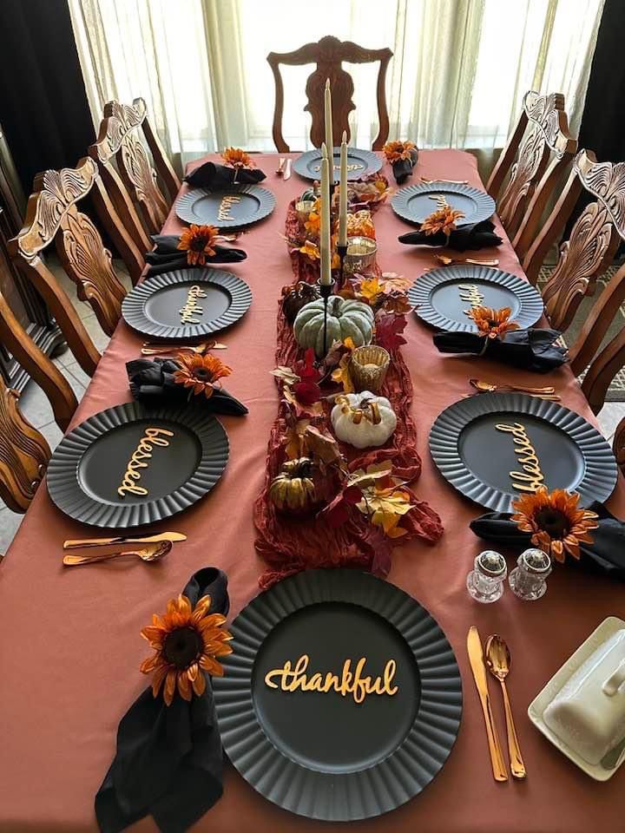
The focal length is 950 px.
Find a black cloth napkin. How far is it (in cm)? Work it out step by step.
Position in the image: (509, 349)
Opposite edges: (434, 340), (566, 352)
Span in the image = sqrt((566 - 434)**2 + (352 - 340)**2) = 133 px
Physical span ~ 24.2 cm
Distance = focal length * physical span / span in the image = 950 * 24.2 / 133 = 172.9 cm
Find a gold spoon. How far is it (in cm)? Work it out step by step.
Position in the image: (500, 673)
Opposite edges: (495, 635), (519, 777)
Span in the image = sqrt((519 - 495)**2 + (777 - 635)**2) = 144 px
Physical span ~ 18.7 cm
Distance = focal length * physical span / span in the image = 950 * 18.7 / 144 = 123.4 cm
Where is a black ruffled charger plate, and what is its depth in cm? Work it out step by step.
Position in the image: (332, 724)
Opposite edges: (312, 571), (364, 817)
Span in the image = sqrt((364 - 312)**2 + (817 - 571)**2) = 251 px
Physical span ~ 31.7 cm
Distance = focal length * physical span / span in the image = 950 * 31.7 / 251 = 120.0 cm
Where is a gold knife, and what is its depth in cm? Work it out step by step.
Position in the image: (486, 703)
Opposite edges: (470, 626), (502, 779)
Span in the image = sqrt((502 - 470)**2 + (779 - 626)**2) = 156 px
Physical span ~ 19.9 cm
Distance = focal length * physical span / span in the image = 950 * 19.9 / 156 = 121.2 cm
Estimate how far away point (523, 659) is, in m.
1.25
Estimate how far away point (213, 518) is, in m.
1.45
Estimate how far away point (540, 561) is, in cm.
128.8
